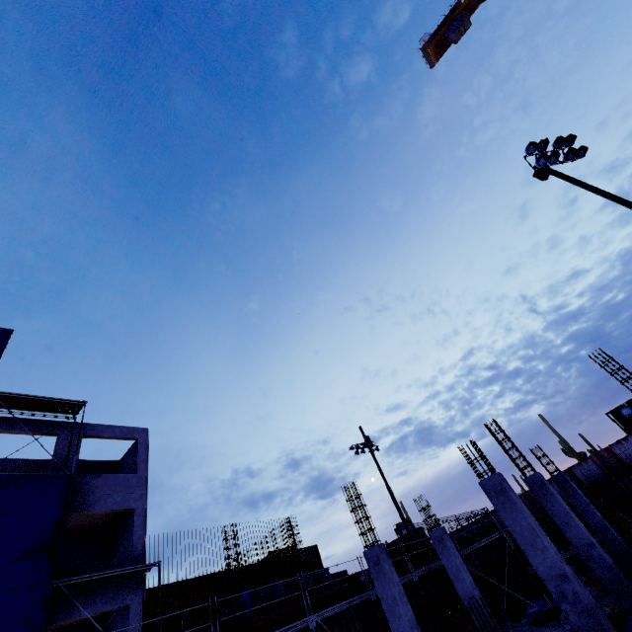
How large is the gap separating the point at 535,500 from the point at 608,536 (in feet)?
76.8

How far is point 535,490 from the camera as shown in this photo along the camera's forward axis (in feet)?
40.5

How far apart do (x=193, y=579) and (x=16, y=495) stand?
30.1 ft

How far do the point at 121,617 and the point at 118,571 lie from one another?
3.59m

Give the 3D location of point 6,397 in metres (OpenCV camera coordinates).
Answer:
(-15.04, 3.96, 15.35)

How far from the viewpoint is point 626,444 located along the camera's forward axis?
2967cm

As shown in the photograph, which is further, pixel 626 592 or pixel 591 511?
pixel 591 511

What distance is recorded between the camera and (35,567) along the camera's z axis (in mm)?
11742

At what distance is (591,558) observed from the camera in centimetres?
1079

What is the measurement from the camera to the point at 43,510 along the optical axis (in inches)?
512

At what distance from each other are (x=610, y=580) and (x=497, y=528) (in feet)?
90.9

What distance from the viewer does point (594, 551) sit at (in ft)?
35.3

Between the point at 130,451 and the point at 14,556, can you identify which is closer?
the point at 14,556

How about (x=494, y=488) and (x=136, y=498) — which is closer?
(x=494, y=488)

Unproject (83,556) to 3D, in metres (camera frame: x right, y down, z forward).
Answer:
(-12.58, 13.01, 17.09)

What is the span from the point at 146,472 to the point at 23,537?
254 inches

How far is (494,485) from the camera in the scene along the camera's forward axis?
919cm

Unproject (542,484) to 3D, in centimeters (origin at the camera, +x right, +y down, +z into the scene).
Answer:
(880, 654, 1227)

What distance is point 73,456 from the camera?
1652 centimetres

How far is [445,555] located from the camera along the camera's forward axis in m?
13.8

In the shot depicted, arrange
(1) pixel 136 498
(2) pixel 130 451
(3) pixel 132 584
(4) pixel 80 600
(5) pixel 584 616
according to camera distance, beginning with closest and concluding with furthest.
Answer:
(5) pixel 584 616 < (4) pixel 80 600 < (3) pixel 132 584 < (1) pixel 136 498 < (2) pixel 130 451

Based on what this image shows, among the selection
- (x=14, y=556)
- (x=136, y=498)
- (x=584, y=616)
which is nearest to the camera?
(x=584, y=616)

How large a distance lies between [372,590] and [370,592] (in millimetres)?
219
